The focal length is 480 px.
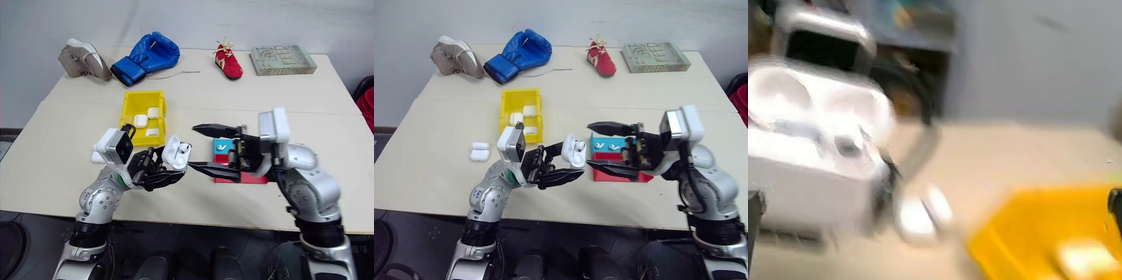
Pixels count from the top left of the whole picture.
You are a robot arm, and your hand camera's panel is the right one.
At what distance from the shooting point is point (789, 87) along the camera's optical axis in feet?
0.72

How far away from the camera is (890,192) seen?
24.5 cm

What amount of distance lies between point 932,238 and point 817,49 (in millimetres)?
259

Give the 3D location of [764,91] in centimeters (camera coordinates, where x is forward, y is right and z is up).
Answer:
(21.5, -7.6, 2.2)

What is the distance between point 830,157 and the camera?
0.21 metres

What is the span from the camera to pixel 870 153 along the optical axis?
221 mm

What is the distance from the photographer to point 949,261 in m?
0.42

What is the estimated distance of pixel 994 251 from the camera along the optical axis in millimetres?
397

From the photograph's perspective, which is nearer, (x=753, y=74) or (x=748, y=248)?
(x=748, y=248)

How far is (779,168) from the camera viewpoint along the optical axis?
0.19 m

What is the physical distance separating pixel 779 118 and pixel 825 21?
56 millimetres

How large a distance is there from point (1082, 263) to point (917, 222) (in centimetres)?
15.4

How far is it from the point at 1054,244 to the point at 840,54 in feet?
0.98

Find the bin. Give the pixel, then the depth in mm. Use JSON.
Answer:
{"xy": [1004, 249], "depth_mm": 390}

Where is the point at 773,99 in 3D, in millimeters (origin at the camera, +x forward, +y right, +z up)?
(217, -73, 19)

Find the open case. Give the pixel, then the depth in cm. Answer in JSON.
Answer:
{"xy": [809, 145], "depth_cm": 20.8}

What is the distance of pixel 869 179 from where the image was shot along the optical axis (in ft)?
0.70
